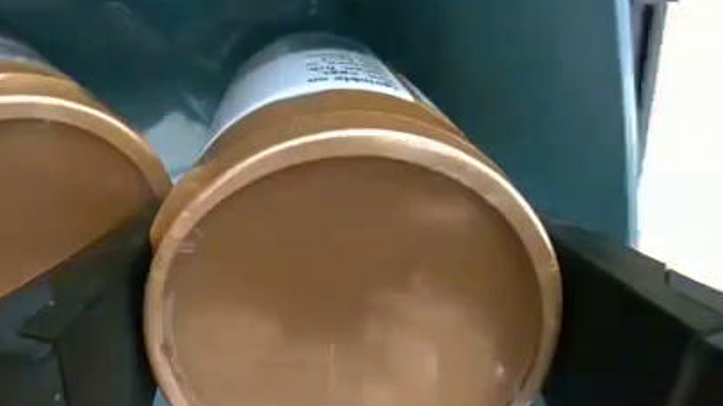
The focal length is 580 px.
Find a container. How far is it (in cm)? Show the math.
Location: (355, 298)
Edge pixels: (154, 238), (545, 238)
Size in the image = 545 − 154 = 391 px
True size ≈ 5.5 cm
Depth = focal length × true size / size in the image = 580 × 5.5 / 391 = 8.2 cm
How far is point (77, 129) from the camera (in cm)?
9.6
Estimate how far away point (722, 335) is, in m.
0.06
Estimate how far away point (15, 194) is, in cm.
9.5
